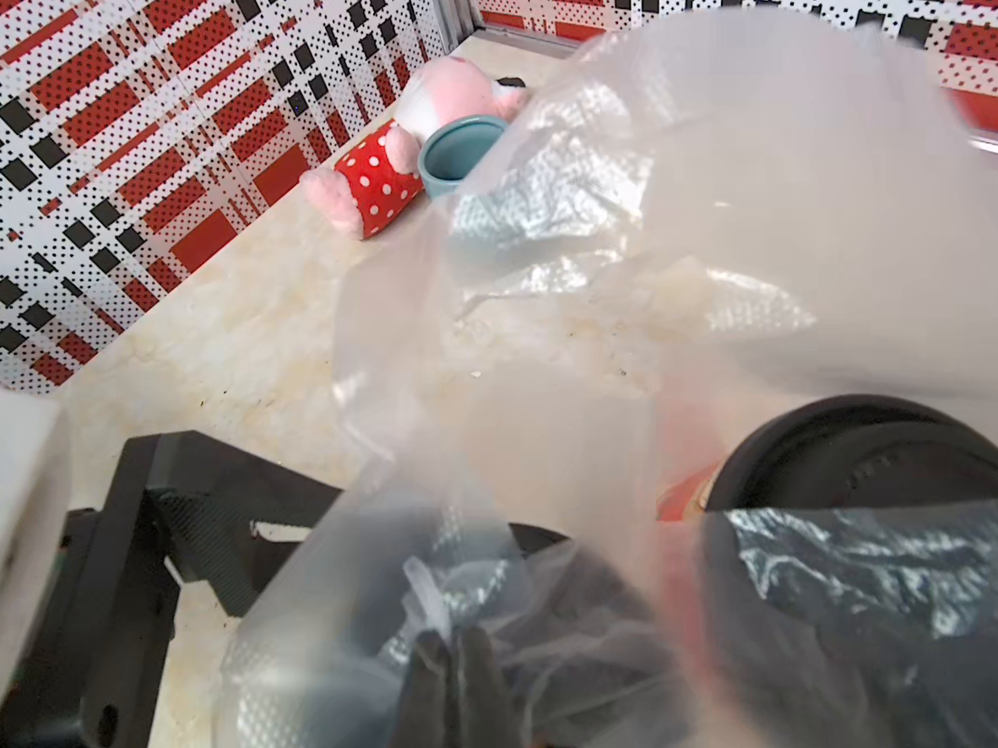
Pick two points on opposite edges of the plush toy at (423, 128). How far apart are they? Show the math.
Physical size ≈ 17.3 cm
Opposite edges: (324, 214), (486, 75)
Apparent size = √((486 − 324)² + (214 − 75)²) = 213 px
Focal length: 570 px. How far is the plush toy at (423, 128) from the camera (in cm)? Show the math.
Depth = focal length × physical size ÷ apparent size = 570 × 17.3 ÷ 213 = 46.3 cm
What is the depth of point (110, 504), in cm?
13.9
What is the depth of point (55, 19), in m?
0.466
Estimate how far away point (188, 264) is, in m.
0.632
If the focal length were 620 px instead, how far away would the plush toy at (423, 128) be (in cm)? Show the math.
Depth = focal length × physical size ÷ apparent size = 620 × 17.3 ÷ 213 = 50.4 cm
